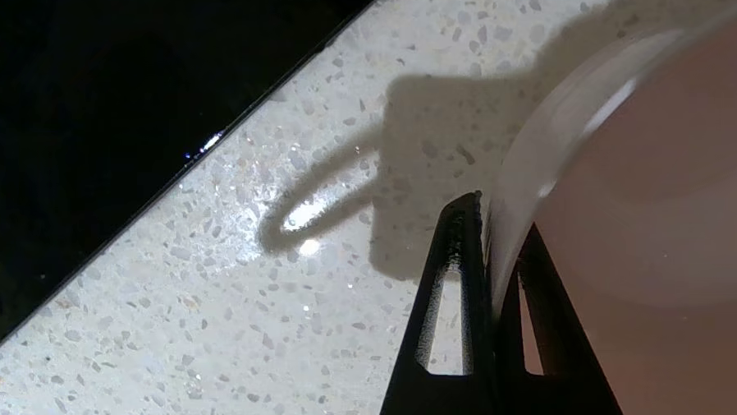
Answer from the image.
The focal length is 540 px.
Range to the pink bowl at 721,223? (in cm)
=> Estimated at 15.0 centimeters.
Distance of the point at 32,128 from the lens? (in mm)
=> Approximately 162 millimeters.
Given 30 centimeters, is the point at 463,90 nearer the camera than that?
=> Yes
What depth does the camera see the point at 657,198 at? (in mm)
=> About 149 millimeters from the camera.
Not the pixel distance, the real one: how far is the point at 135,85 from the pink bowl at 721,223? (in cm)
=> 17.4 centimeters
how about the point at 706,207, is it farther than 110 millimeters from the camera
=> Yes
